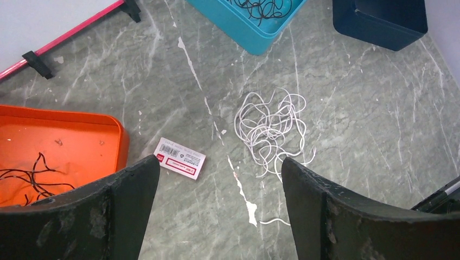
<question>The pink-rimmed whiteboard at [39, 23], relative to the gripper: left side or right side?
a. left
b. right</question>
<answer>a.</answer>
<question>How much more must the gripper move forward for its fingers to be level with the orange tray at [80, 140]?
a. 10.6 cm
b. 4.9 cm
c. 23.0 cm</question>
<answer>a.</answer>
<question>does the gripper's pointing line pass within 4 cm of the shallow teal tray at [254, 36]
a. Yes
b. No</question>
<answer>b.</answer>
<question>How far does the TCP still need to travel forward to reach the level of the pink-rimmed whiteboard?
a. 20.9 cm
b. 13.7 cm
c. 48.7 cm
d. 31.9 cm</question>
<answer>a.</answer>
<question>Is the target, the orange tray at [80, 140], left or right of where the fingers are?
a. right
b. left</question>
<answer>b.</answer>
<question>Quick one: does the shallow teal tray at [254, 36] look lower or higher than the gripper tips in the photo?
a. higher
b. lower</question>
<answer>a.</answer>
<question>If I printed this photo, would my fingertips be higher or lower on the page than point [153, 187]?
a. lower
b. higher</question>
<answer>b.</answer>
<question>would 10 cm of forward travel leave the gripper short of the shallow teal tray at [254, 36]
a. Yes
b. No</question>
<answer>a.</answer>
